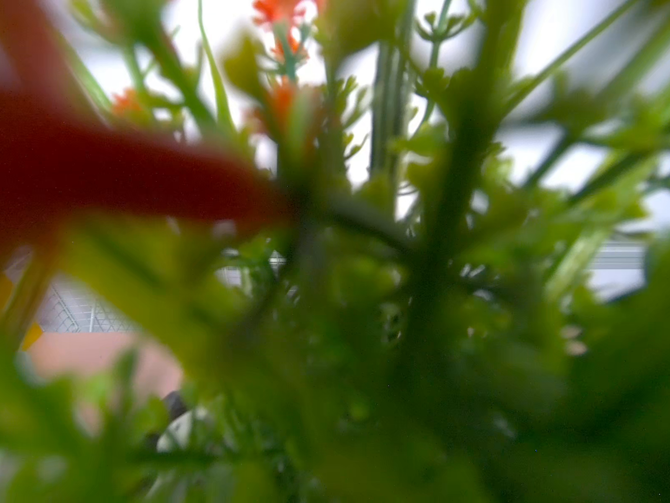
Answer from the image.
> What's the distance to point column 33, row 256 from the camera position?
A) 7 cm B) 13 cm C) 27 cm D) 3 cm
A)
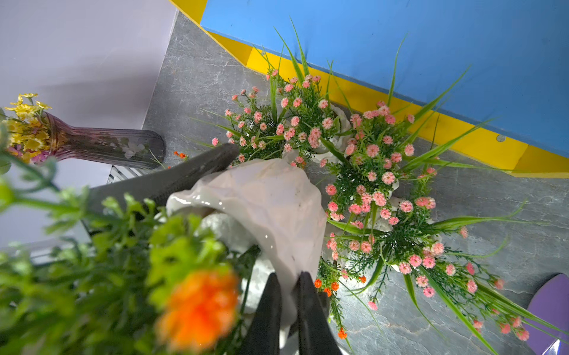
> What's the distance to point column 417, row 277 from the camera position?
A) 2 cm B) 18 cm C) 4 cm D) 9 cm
B)
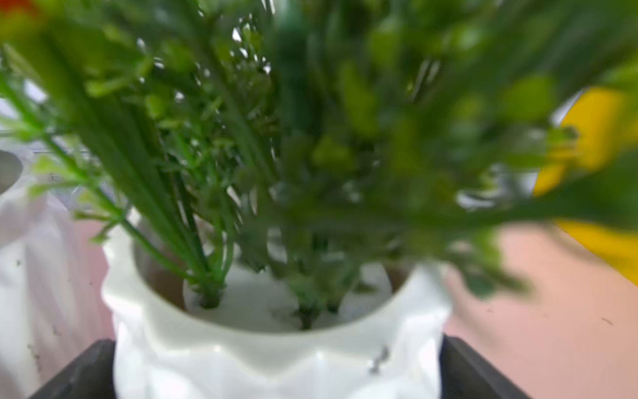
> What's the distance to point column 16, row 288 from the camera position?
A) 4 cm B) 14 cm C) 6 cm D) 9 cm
D)
